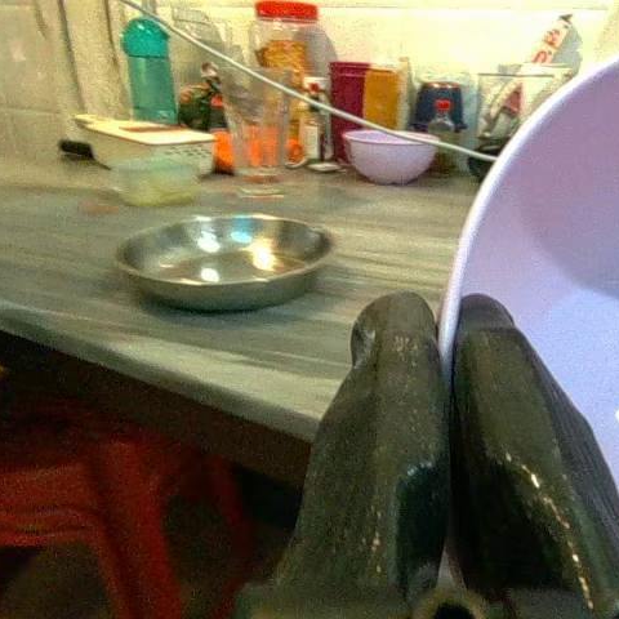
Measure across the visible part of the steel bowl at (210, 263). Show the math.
Actual size: about 13.9 cm
Endpoints: (122, 268), (327, 257)
Size in pixels = sqrt((327 - 122)^2 + (268 - 257)^2) = 205 px
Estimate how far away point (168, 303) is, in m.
0.357
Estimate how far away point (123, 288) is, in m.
0.387
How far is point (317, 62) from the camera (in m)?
0.917
